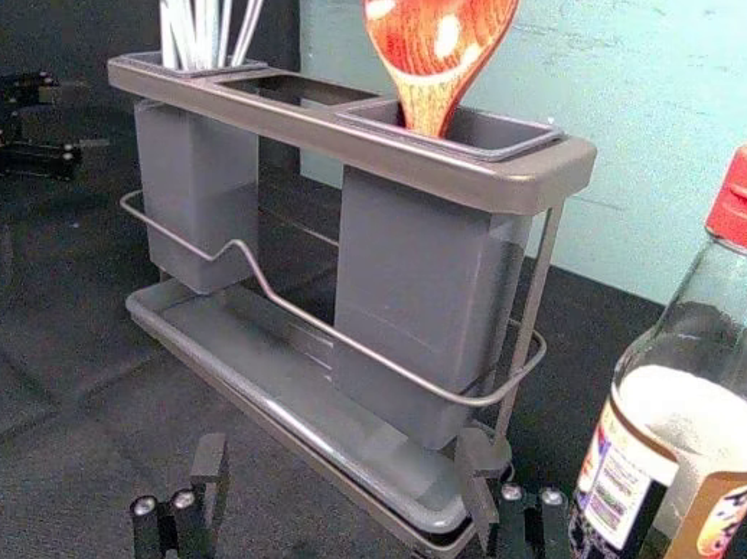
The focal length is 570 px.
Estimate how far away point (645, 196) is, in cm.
66.1
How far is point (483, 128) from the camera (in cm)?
20.9
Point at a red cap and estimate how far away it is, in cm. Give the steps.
Position in the image: (739, 213)
Edge pixels: (736, 154), (736, 244)
Apparent size = 244 - 154 = 90 px
Real size ≈ 2.4 cm
Distance = focal length · real size / apparent size = 570 · 2.4 / 90 = 15.2 cm
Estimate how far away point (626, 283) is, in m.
0.707
